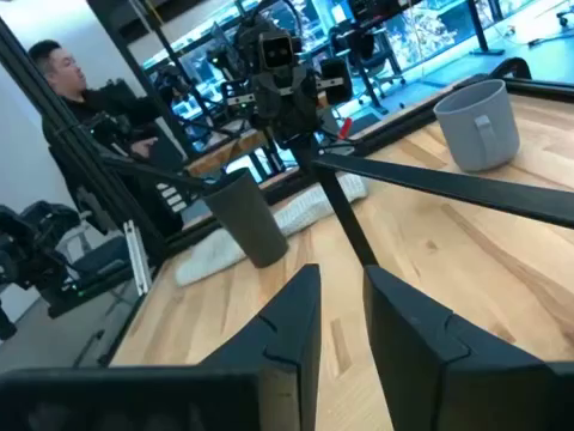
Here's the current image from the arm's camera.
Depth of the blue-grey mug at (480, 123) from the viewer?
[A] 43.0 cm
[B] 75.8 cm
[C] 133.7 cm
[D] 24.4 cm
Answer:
A
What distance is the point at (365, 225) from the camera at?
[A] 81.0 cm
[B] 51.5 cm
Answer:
B
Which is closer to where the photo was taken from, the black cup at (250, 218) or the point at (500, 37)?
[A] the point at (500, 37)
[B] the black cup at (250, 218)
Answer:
B
